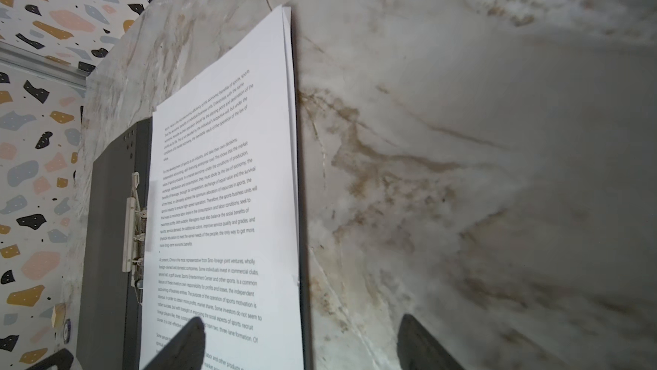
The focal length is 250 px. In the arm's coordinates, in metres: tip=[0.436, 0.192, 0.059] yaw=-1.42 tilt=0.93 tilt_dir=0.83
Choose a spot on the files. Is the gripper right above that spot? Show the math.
Files: at (227, 215)
Spot straight below the gripper: (349, 307)
Offset right in the picture ≈ -0.097 m
Offset up in the picture ≈ 0.048 m
Picture right, in the arm's axes = (cos(yaw), sin(yaw)) = (cos(-1.42), sin(-1.42)) = (0.150, -0.989)
Picture up, in the arm's axes = (-sin(yaw), cos(yaw)) = (0.989, 0.150)
Move = offset right × picture right + offset up × picture up = -0.097 × (0.150, -0.989) + 0.048 × (0.989, 0.150) = (0.033, 0.103) m
Goal = tip + move = (0.436, 0.192) + (0.033, 0.103) = (0.469, 0.295) m
Distance to move = √(0.033² + 0.103²) = 0.108 m
Lined up (within 0.02 m)? 0.108 ≥ 0.02, so no
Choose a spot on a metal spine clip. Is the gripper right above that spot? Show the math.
Metal spine clip: at (134, 230)
Spot straight below the gripper: (349, 307)
Offset right in the picture ≈ -0.247 m
Offset up in the picture ≈ 0.042 m
Picture right, in the arm's axes = (cos(yaw), sin(yaw)) = (cos(-1.42), sin(-1.42)) = (0.150, -0.989)
Picture up, in the arm's axes = (-sin(yaw), cos(yaw)) = (0.989, 0.150)
Move = offset right × picture right + offset up × picture up = -0.247 × (0.150, -0.989) + 0.042 × (0.989, 0.150) = (0.004, 0.251) m
Goal = tip + move = (0.436, 0.192) + (0.004, 0.251) = (0.440, 0.443) m
Distance to move = √(0.004² + 0.251²) = 0.251 m
Lined up (within 0.02 m)? 0.251 ≥ 0.02, so no
